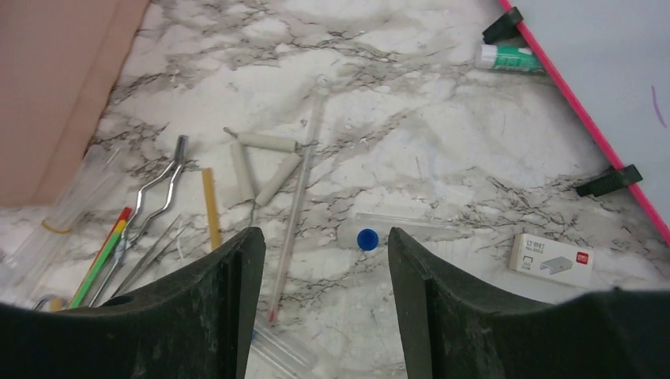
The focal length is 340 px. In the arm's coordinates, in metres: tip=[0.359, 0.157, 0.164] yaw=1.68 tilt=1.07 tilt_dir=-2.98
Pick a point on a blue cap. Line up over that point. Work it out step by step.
Blue cap: pixel (368, 238)
Spot straight below the gripper: (348, 246)
Error right in the picture ≈ 0.018 m
Error up in the picture ≈ 0.001 m
Picture right, in the arm's axes = (cos(yaw), sin(yaw)) = (cos(1.68), sin(1.68)) = (-0.109, 0.994)
Picture up, in the arm's axes = (-sin(yaw), cos(yaw)) = (-0.994, -0.109)
Move = error right · picture right + error up · picture up = 0.018 · (-0.109, 0.994) + 0.001 · (-0.994, -0.109) = (-0.003, 0.018) m
New position = tip + move = (0.359, 0.157) + (-0.003, 0.018) = (0.356, 0.175) m
Length of the move = √((-0.003)² + 0.018²) = 0.018 m
Lined up to begin with (within 0.02 m)? 0.018 < 0.02, so yes
